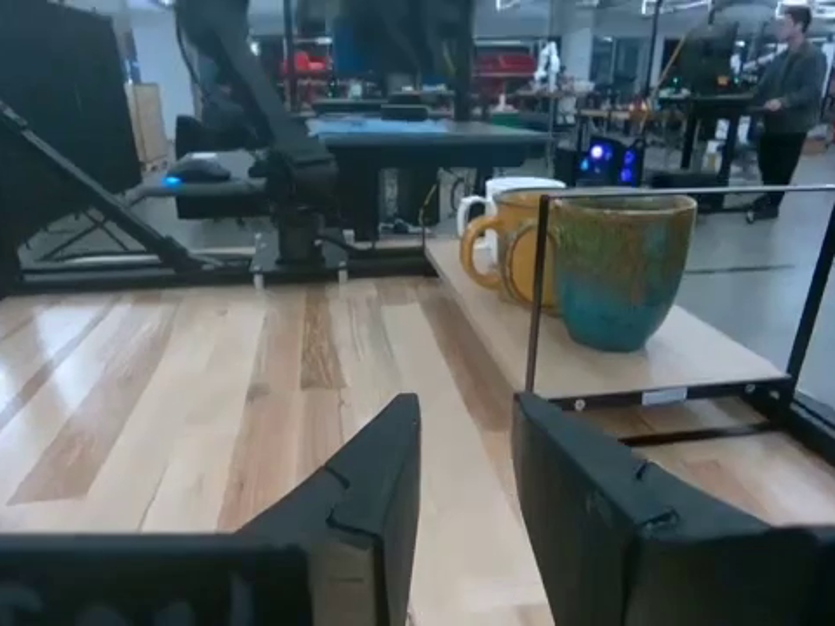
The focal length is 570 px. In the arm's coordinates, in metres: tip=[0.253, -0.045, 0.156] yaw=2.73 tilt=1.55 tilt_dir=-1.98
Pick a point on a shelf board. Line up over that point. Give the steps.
Shelf board: at (689, 357)
Going straight down, the gripper lands: below the image
Gap right in the image ≈ 0.211 m
Gap up in the image ≈ 0.302 m
Image right, in the arm's axes = (cos(yaw), sin(yaw)) = (cos(2.73), sin(2.73)) = (-0.916, 0.400)
Image up, in the arm's axes = (-sin(yaw), cos(yaw)) = (-0.400, -0.916)
Move = gap right · image right + gap up · image up = 0.211 · (-0.916, 0.400) + 0.302 · (-0.400, -0.916) = (-0.314, -0.192) m
Target = tip + move = (0.253, -0.045) + (-0.314, -0.192) = (-0.061, -0.237) m
Length of the move = √((-0.314)² + (-0.192)²) = 0.368 m
Lined up already (within 0.02 m)? 0.368 ≥ 0.02, so no
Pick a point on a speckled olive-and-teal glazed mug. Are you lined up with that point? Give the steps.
Speckled olive-and-teal glazed mug: at (623, 235)
Going straight down, the gripper lands: below the image
Gap right in the image ≈ 0.138 m
Gap up in the image ≈ 0.292 m
Image right, in the arm's axes = (cos(yaw), sin(yaw)) = (cos(2.73), sin(2.73)) = (-0.916, 0.400)
Image up, in the arm's axes = (-sin(yaw), cos(yaw)) = (-0.400, -0.916)
Move = gap right · image right + gap up · image up = 0.138 · (-0.916, 0.400) + 0.292 · (-0.400, -0.916) = (-0.243, -0.212) m
Target = tip + move = (0.253, -0.045) + (-0.243, -0.212) = (0.010, -0.257) m
Length of the move = √((-0.243)² + (-0.212)²) = 0.322 m
Lined up (within 0.02 m)? 0.322 ≥ 0.02, so no
